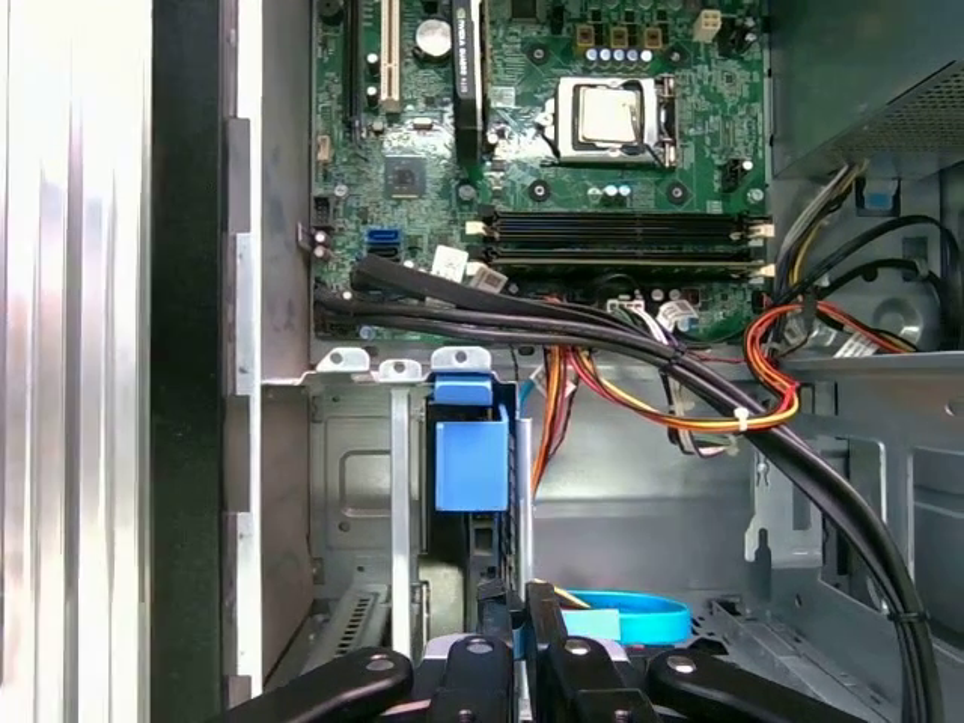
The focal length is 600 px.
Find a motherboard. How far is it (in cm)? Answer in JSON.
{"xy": [567, 149], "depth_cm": 31.5}
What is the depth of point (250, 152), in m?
0.16
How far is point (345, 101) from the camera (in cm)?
31.2
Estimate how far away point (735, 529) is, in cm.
33.5
